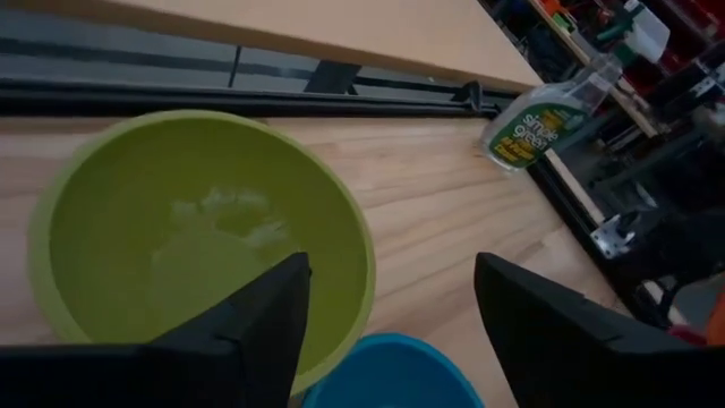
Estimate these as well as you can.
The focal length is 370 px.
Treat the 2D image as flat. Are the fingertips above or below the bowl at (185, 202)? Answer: Below
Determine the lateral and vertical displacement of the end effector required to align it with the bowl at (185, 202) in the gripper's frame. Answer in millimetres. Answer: Left 150 mm / down 37 mm
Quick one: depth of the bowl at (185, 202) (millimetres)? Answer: 281 mm
